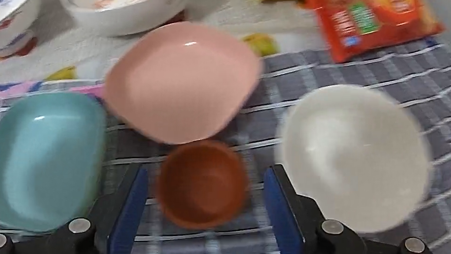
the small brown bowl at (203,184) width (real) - 7.1 cm
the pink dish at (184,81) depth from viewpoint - 30.9 cm
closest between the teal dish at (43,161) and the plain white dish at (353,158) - The plain white dish
